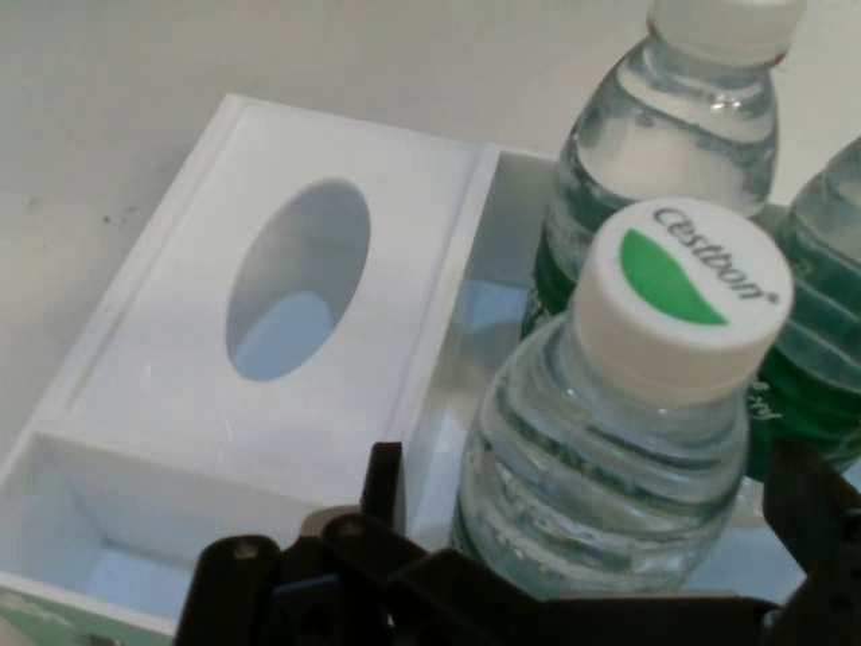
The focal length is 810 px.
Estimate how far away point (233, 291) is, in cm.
27.1
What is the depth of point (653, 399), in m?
0.135
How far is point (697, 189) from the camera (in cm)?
21.4
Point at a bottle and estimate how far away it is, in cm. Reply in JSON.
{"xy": [606, 454], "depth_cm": 14.8}
